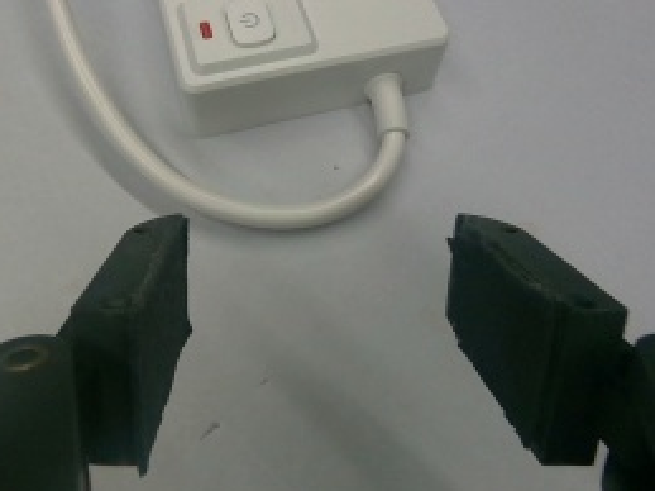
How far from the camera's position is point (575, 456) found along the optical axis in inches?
3.04

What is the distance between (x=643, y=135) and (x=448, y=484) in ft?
0.43

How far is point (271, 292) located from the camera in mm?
160

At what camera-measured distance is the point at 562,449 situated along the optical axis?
3.03 inches

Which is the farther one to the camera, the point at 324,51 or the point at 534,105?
the point at 534,105

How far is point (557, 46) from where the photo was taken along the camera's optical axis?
0.21 metres

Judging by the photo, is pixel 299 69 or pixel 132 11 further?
pixel 132 11

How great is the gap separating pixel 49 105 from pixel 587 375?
17.3 cm

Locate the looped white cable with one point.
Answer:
(251, 213)

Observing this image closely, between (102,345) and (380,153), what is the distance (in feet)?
0.39

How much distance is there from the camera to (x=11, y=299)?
0.15 meters

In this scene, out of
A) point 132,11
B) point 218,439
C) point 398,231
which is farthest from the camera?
point 132,11

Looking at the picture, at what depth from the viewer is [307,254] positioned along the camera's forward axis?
165 millimetres

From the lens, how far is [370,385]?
0.504ft

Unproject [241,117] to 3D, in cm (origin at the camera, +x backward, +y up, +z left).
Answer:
(-17.2, 4.1, 2.8)

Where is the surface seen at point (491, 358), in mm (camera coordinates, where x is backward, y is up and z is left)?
(-89, -17, -25)

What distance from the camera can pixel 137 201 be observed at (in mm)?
165

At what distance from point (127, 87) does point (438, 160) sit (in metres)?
0.11
